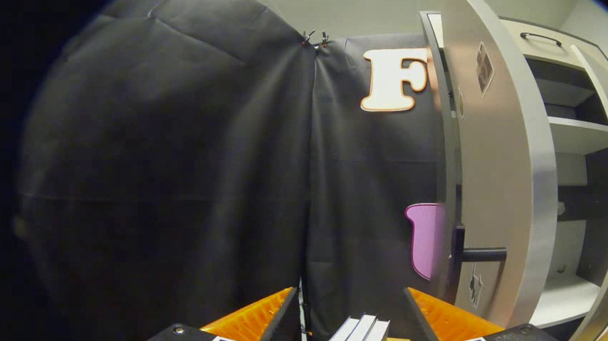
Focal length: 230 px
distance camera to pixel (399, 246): 62.6 cm
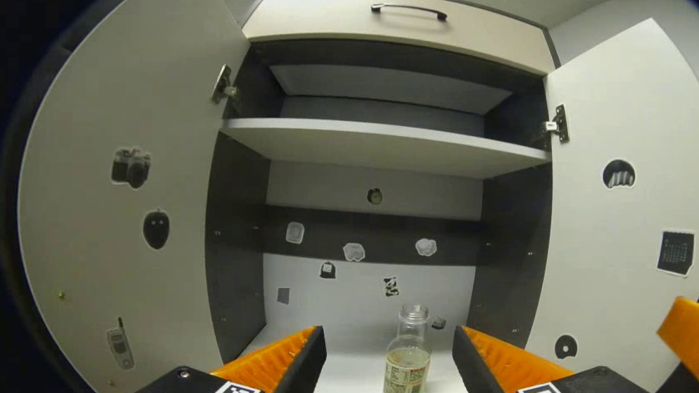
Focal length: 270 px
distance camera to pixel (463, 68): 36.0 cm
